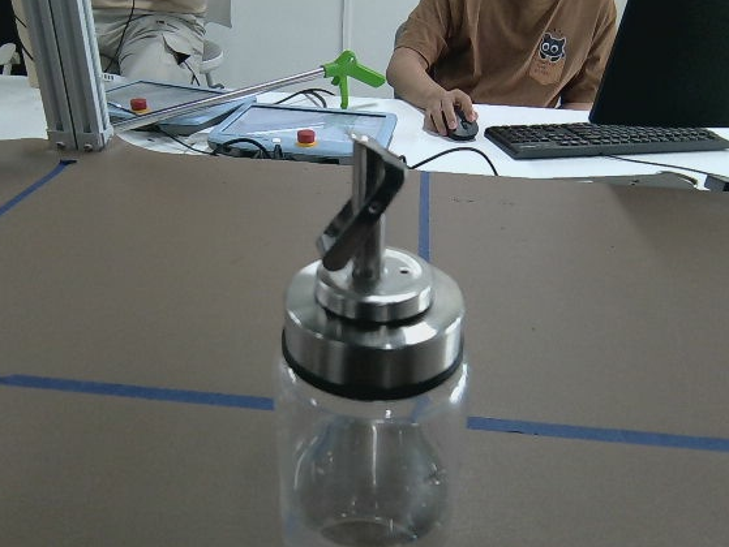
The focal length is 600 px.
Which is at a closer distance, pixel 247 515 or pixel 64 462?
pixel 247 515

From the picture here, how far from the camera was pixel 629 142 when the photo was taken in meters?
1.10

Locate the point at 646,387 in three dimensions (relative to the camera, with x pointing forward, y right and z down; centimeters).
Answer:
(39.5, 18.3, 7.4)

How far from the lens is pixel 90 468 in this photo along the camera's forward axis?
31.7cm

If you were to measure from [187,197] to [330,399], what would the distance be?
494 mm

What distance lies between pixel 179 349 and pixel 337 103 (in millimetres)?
958

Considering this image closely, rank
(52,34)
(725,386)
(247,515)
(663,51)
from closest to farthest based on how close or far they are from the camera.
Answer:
1. (247,515)
2. (725,386)
3. (52,34)
4. (663,51)

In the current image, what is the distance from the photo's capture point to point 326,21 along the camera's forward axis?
2.42m

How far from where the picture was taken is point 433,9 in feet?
4.69

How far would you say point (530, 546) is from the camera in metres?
0.29

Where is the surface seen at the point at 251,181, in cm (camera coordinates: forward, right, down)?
(64.9, -12.3, -10.0)

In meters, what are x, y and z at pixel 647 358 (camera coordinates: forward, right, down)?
(0.420, 0.196, 0.059)

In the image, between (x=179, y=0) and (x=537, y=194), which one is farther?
(x=179, y=0)

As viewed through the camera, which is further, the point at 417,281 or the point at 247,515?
the point at 247,515

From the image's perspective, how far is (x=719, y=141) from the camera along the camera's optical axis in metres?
1.13

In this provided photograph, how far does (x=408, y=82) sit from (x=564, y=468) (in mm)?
1133

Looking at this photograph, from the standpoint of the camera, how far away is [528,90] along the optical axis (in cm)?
149.1

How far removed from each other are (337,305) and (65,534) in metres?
0.22

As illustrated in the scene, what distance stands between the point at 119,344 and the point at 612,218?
0.48m

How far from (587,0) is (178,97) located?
976 millimetres

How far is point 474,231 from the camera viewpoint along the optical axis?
0.57 meters

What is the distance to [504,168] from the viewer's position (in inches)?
39.73

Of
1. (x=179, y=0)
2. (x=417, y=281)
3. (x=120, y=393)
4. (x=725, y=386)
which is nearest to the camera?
(x=417, y=281)
